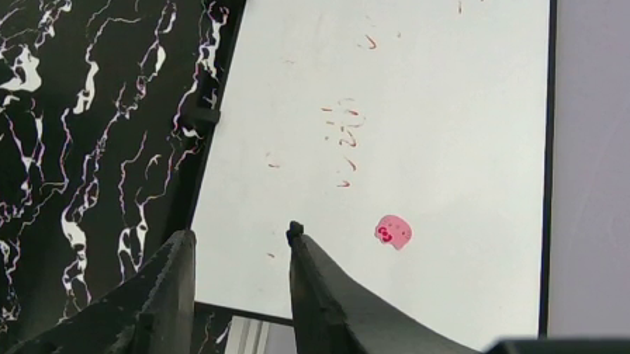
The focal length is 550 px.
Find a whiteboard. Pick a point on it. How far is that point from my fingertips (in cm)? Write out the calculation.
Where the fingertips would meet: at (239, 243), depth ≈ 14.9 cm
Whiteboard: at (386, 103), depth ≈ 49.6 cm
Ahead = object depth − fingertip depth = 49.6 − 14.9 = 34.7 cm
Right of the fingertips ≈ 12.8 cm
Down from the fingertips ≈ -8.1 cm
Straight-line distance = √(ahead² + right² + down²) = √(34.7² + 12.8² + (-8.1)²) = 37.9 cm
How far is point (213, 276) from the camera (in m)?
0.48
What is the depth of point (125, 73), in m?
0.52
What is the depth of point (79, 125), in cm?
48.3
